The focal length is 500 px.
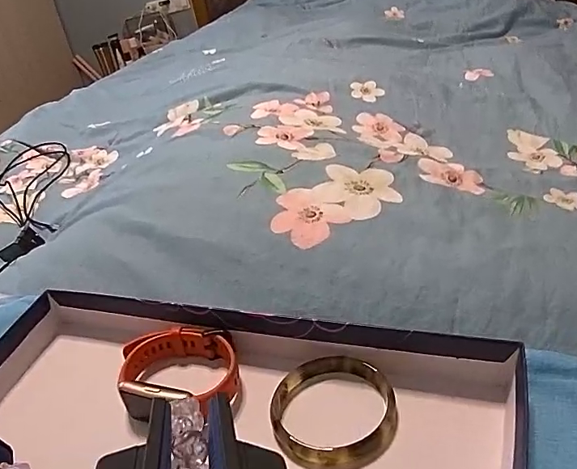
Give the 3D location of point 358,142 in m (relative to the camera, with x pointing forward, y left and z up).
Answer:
(0.638, -0.093, 0.119)

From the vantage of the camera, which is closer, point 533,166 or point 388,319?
point 388,319

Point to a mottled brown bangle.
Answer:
[334,414]

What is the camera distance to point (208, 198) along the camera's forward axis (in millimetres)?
540

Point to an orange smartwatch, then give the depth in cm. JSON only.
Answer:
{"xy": [183, 367], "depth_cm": 27.5}

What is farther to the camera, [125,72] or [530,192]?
[125,72]

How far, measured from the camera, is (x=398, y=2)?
1.541 meters

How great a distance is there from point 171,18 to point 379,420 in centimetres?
253.2

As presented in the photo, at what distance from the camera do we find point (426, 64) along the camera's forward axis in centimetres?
101.0

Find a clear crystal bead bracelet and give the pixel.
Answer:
[189,461]

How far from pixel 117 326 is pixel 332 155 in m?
0.368

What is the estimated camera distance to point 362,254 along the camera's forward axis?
453mm

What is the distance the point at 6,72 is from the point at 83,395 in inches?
102.27

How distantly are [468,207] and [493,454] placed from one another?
0.344 m

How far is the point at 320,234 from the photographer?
47.6 centimetres

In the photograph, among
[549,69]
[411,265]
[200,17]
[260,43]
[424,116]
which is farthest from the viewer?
[200,17]

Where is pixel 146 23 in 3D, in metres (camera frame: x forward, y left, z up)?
(2.403, 0.701, 1.144)

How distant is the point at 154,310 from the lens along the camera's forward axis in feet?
0.940

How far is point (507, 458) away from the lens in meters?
0.190

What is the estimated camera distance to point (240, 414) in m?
0.242
